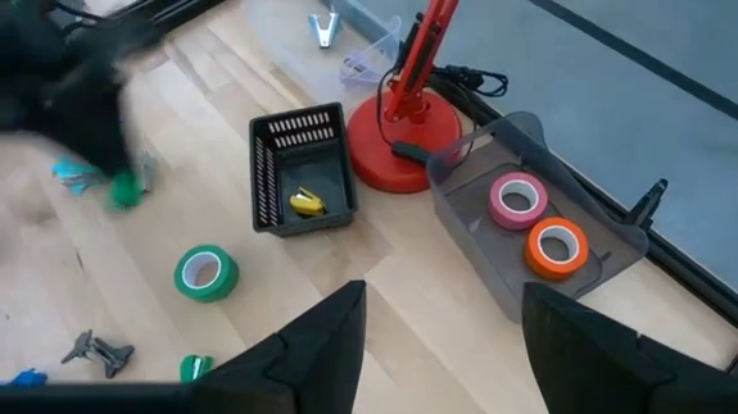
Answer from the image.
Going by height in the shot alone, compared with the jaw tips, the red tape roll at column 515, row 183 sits higher.
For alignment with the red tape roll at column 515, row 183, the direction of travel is right.
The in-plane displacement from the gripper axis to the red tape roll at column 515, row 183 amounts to 108 millimetres right and 63 millimetres down.
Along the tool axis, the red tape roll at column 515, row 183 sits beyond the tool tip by 365 millimetres.
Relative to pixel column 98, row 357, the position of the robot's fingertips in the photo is higher.
